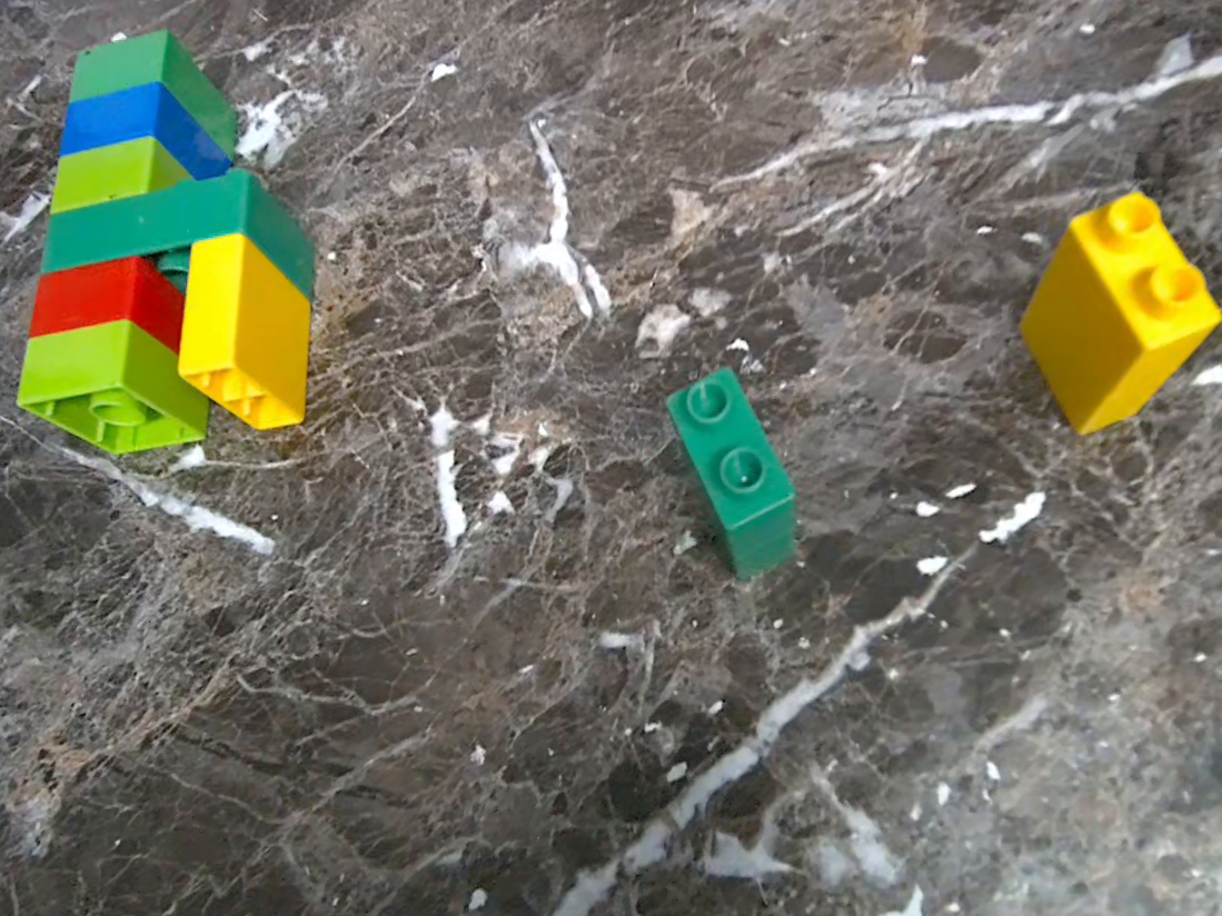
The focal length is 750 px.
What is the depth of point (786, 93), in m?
0.222
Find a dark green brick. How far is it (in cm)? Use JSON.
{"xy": [738, 468], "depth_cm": 15.1}
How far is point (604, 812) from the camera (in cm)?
17.7
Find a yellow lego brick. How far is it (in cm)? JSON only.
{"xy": [1124, 311], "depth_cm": 15.0}
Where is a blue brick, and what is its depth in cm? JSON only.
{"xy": [139, 111], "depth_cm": 22.0}
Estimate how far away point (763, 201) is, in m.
0.215
